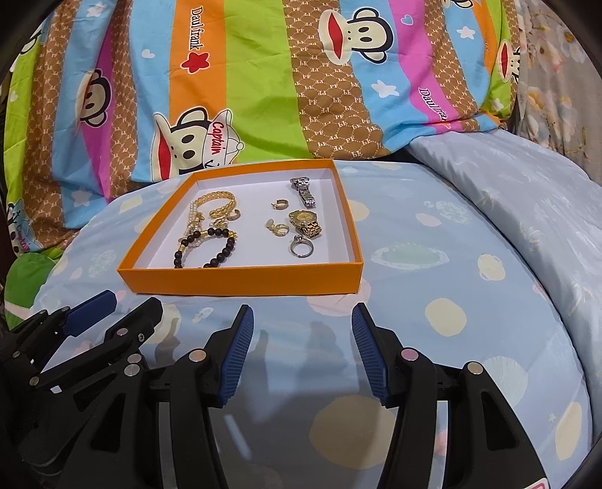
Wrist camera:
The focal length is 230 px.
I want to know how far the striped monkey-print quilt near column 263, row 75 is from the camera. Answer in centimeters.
Depth: 38.3 cm.

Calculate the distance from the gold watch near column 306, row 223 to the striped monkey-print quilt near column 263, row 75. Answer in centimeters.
About 39.4 cm.

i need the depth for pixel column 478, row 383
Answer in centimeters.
About 5.3 cm.

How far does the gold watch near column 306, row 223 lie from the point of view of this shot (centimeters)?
I'd say 21.7 cm.

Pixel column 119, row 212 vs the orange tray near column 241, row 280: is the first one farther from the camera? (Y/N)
Y

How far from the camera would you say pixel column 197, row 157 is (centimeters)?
About 39.8 cm.

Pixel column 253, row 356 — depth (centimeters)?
Roughly 13.6 cm.

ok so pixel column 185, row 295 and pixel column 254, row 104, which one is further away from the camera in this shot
Pixel column 254, row 104 is further away.

